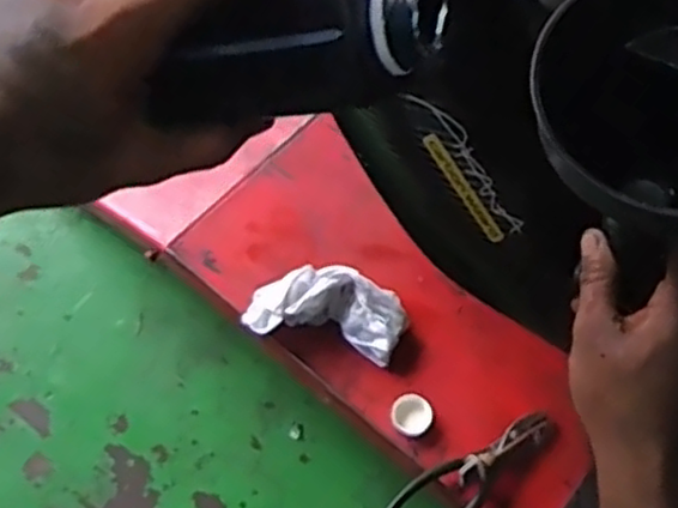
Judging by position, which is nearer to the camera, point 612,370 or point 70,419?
point 612,370

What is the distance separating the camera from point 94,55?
0.948 feet

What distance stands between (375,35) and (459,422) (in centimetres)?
59.4

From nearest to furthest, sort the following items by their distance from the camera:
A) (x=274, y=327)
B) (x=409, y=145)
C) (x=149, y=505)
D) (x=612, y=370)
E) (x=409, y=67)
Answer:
1. (x=409, y=67)
2. (x=612, y=370)
3. (x=409, y=145)
4. (x=274, y=327)
5. (x=149, y=505)

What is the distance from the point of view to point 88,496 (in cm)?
92.8

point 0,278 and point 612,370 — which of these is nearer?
point 612,370

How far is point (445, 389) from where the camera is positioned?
2.756 ft

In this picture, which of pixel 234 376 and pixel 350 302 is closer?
pixel 350 302

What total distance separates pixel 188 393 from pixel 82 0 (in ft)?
2.45

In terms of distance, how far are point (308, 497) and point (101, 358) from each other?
0.989 feet

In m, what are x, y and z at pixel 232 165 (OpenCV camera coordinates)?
(-0.123, -0.102, 0.963)

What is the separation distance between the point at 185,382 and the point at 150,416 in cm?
5.5

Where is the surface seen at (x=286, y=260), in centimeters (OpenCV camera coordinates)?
(-5.8, 0.7, 91.5)

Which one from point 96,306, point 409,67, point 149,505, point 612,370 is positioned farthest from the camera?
point 96,306

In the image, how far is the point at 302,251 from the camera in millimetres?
924

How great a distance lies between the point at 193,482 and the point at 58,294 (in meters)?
0.30

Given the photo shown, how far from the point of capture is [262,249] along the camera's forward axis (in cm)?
92.0

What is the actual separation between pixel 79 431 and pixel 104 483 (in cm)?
6.9

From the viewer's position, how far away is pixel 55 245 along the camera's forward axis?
107.0 cm

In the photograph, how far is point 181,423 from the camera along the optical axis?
0.97 meters

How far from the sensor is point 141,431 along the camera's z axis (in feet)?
3.15

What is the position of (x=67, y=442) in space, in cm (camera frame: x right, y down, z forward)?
(-31.2, 21.8, 95.6)

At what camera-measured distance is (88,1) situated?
283mm
